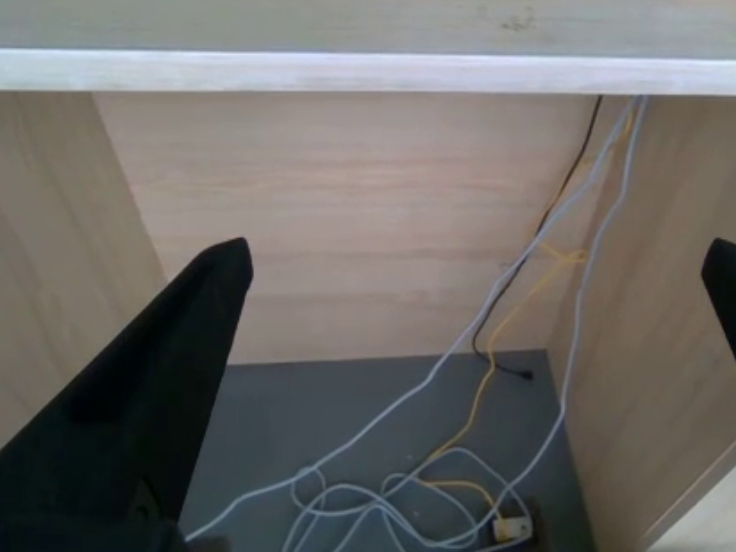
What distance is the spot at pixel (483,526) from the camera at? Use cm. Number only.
102.0

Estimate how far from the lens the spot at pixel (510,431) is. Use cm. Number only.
112.1

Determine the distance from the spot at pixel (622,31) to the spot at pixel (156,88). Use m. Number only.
0.201

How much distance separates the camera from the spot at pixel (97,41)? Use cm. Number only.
24.8

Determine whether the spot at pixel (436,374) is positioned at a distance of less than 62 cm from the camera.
Nope.

